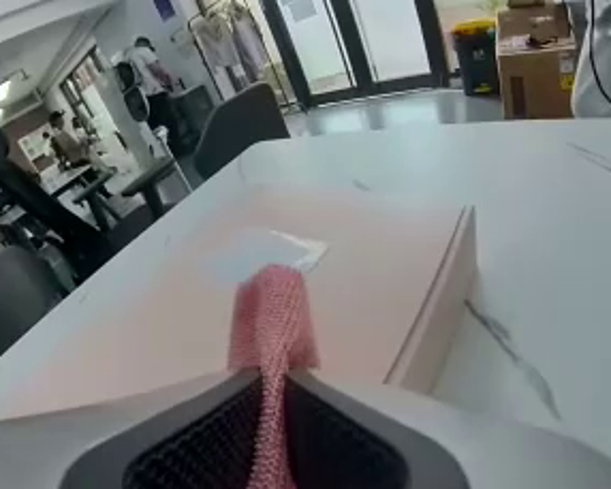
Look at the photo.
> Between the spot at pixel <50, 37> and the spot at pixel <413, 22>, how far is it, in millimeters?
About 4765mm
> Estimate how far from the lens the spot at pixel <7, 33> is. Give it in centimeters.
About 217.8cm
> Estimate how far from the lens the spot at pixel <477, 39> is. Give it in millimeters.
About 1928mm
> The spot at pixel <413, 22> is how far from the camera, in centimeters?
About 231.4cm
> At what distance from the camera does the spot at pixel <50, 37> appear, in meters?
About 3.252m
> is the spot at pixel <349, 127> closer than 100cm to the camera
No
